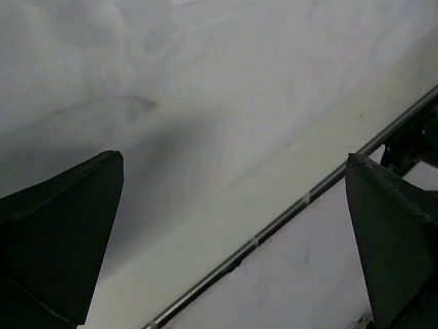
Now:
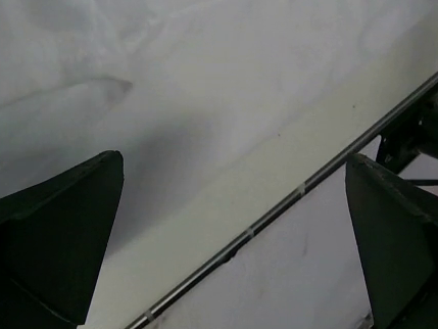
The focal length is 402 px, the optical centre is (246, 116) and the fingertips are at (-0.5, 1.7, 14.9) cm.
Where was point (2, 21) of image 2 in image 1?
[27, 38]
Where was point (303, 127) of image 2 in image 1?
[312, 137]
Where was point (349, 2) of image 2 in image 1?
[364, 14]
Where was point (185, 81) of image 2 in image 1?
[202, 92]
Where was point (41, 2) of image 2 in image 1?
[68, 19]
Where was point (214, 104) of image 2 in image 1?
[229, 115]
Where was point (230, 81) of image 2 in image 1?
[245, 92]
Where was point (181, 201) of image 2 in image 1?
[189, 209]
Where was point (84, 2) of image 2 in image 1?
[111, 19]
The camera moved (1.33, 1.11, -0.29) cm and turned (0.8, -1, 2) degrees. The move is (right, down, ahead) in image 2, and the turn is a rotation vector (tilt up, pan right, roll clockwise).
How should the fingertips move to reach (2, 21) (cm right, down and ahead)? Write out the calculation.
Match in image 1: (27, 38)
Lens distortion: small
With the camera's turn undone = (27, 38) rotated by (-0.8, 1, -2) degrees = (34, 52)
Disparity in x = 34 - 2 = 32 px
Pixels from centre = 34 - 246 = -212 px
Depth = (focal length * move right - pixels from centre * move ahead) / disparity = (402 * 1.33 - (-212) * (-0.29)) / 32 = (534.66 - 61.48) / 32 = 473.18 / 32 = 14.8 cm
Right of the camera = (x - centre x) * depth / focal length = (2 - 246) * 14.8 / 402 = -9.0 cm
Down from the camera = (y - centre y) * depth / focal length = (21 - 116) * 14.8 / 402 = -3.5 cm
Offset = (right, down, depth) - fingertips = (-9.0, -3.5, 14.8) - (-0.5, 1.7, 14.9) = (-8.5, -5.2, -0.1) cm
Would closing now pinch that exact spot? no
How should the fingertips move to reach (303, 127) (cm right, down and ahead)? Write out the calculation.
Match in image 1: (312, 137)
Lens distortion: small
With the camera's turn undone = (312, 137) rotated by (-0.8, 1, -2) degrees = (320, 140)
Disparity in x = 320 - 303 = 17 px
Pixels from centre = 320 - 246 = 74 px
Depth = (focal length * move right - pixels from centre * move ahead) / disparity = (402 * 1.33 - 74 * (-0.29)) / 17 = (534.66 - (-21.46)) / 17 = 556.12 / 17 = 32.7 cm
Right of the camera = (x - centre x) * depth / focal length = (303 - 246) * 32.7 / 402 = 4.6 cm
Down from the camera = (y - centre y) * depth / focal length = (127 - 116) * 32.7 / 402 = 0.9 cm
Offset = (right, down, depth) - fingertips = (4.6, 0.9, 32.7) - (-0.5, 1.7, 14.9) = (5.1, -0.8, 17.8) cm
Would closing now pinch that exact spot? no
